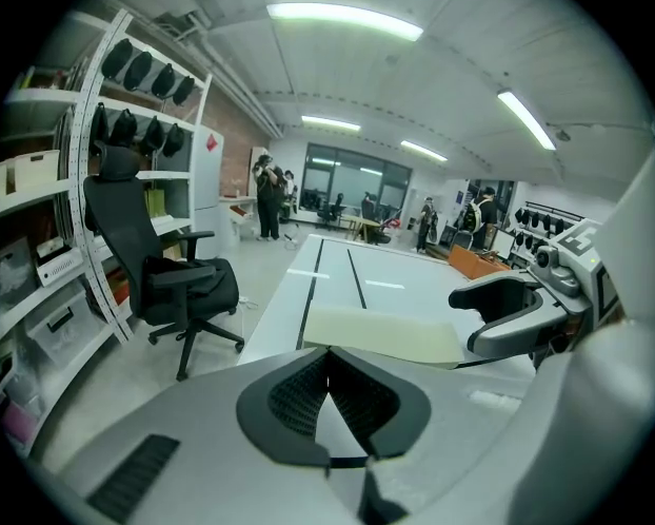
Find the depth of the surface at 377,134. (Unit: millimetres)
Somewhere near 3263 mm.
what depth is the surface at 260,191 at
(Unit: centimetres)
Its depth is about 243.2 cm.
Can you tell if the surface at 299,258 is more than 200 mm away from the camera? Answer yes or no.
yes
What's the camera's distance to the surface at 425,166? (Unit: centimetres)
The depth is 403.0 cm.
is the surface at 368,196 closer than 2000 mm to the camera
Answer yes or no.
no
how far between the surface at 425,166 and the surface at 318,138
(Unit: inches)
The distance is about 131.7 in.
